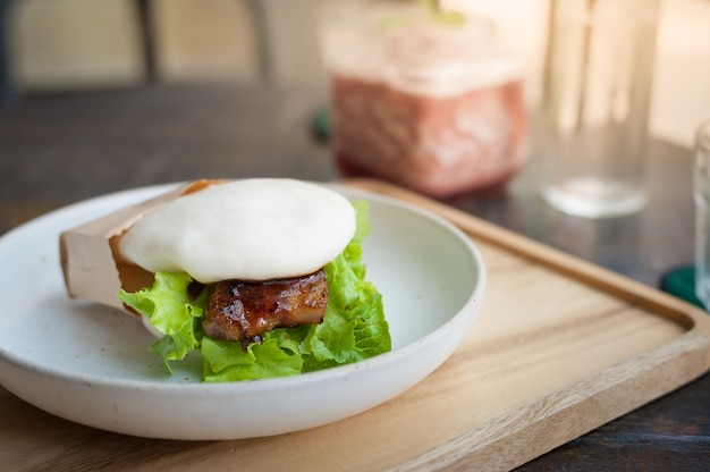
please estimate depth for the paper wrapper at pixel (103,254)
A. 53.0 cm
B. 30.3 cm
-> A
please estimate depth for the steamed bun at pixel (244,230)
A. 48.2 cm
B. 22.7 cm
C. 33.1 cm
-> A
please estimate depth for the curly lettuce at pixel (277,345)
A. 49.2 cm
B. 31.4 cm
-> A
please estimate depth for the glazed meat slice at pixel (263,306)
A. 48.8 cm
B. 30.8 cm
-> A
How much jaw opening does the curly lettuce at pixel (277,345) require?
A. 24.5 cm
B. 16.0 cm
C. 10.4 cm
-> C
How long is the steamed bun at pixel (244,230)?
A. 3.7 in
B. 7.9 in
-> A
